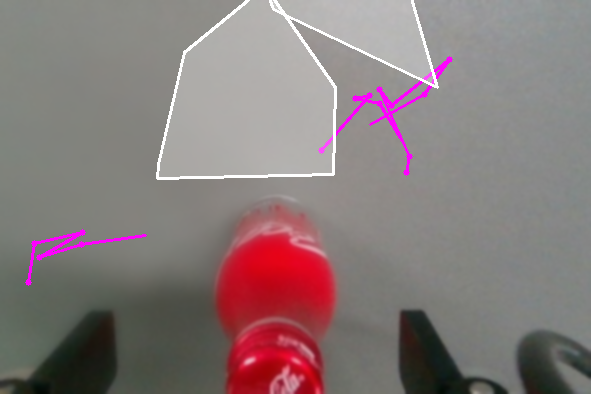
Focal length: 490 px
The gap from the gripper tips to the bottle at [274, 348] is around 2.6 centimeters.
